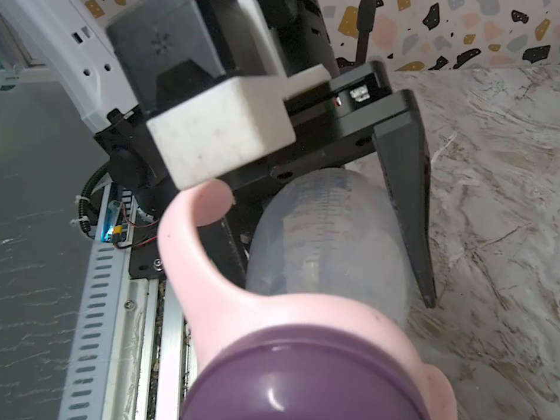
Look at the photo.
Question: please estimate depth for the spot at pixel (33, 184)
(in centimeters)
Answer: I'd say 56.7 centimeters.

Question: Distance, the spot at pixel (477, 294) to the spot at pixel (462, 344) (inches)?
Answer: Estimated: 2.5 inches.

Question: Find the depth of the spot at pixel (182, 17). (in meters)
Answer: The depth is 0.103 meters.

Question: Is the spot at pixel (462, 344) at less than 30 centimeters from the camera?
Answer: No.

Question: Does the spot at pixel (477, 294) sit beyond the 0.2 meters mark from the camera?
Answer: Yes.

